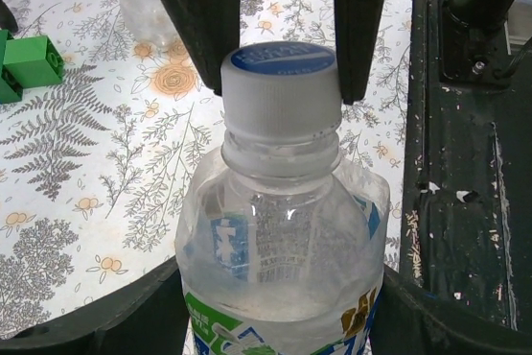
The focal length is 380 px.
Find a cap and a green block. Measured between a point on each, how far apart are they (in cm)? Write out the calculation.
Cap: at (280, 85), depth ≈ 8.1 cm
Green block: at (33, 60), depth ≈ 34.8 cm
Gap in the image plane ≈ 26.1 cm
Depth gap = 34.8 − 8.1 = 26.7 cm
Distance = √(gap in the image plane² + depth gap²) = √(26.1² + 26.7²) = 37.3 cm
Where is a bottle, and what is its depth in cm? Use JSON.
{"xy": [280, 244], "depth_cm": 10.1}
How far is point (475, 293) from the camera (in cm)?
29.6
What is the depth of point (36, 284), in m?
0.29
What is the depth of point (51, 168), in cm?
33.6
